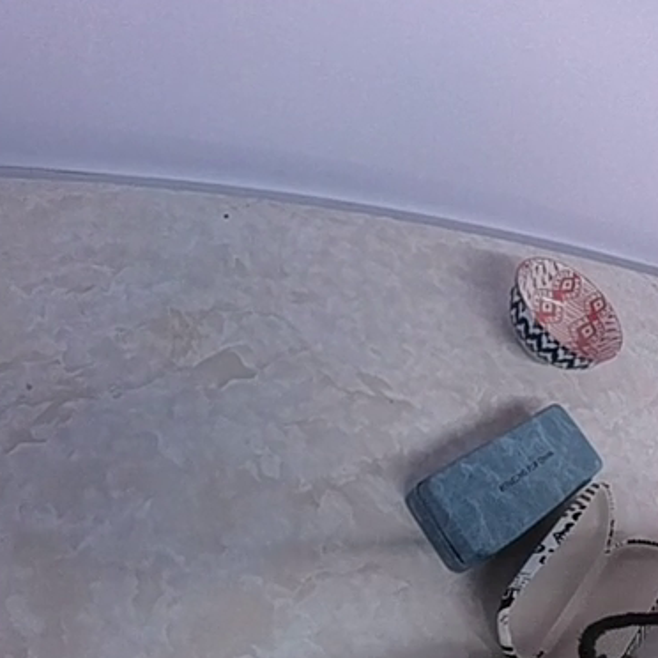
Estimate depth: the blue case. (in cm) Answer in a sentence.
The distance from the camera to the blue case comes out to 40.0 centimeters.

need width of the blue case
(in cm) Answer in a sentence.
The blue case is approximately 6.5 centimeters in width.

